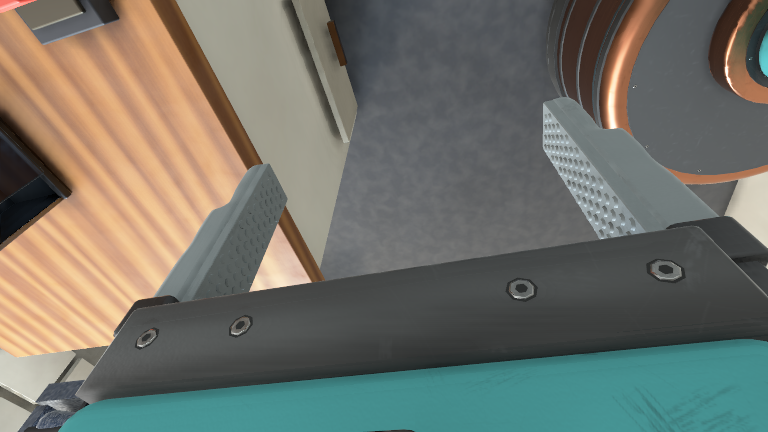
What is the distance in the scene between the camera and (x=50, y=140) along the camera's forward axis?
418mm

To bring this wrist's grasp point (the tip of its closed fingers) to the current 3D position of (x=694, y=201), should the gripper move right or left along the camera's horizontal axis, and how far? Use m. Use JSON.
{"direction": "right", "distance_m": 0.060}

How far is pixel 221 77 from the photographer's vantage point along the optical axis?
462 millimetres

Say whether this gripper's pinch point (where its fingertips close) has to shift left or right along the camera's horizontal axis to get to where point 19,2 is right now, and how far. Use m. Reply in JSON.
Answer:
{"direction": "left", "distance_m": 0.245}

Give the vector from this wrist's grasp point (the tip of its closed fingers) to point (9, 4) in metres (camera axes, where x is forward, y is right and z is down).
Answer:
(0.086, -0.252, -0.113)

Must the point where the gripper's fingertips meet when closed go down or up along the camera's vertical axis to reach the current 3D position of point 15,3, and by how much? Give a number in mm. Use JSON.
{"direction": "up", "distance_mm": 113}

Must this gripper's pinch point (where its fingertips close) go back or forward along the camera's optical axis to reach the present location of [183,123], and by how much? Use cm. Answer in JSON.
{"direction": "forward", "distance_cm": 24.8}

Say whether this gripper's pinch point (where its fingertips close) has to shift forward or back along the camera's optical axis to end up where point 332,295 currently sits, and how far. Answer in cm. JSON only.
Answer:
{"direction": "back", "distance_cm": 8.3}

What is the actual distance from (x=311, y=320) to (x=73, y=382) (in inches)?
83.31

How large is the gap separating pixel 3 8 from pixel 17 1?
0.52 inches

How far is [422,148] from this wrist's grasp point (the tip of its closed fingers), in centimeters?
117.3

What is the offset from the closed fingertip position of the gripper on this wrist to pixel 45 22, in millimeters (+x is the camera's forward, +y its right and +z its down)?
(161, -298, -141)

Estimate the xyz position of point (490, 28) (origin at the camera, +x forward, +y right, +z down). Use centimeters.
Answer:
(104.7, 30.8, -54.1)

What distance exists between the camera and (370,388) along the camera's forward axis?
51 mm

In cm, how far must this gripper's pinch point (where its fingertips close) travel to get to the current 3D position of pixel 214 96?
32.6

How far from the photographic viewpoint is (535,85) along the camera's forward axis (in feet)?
3.751

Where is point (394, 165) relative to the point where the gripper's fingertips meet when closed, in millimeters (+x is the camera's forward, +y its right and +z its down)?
(1194, 32, -162)

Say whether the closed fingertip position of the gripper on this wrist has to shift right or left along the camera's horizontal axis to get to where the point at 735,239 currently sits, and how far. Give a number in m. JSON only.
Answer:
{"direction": "right", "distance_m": 0.058}

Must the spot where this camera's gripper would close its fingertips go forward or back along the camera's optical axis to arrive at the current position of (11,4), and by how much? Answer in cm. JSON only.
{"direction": "forward", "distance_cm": 8.6}
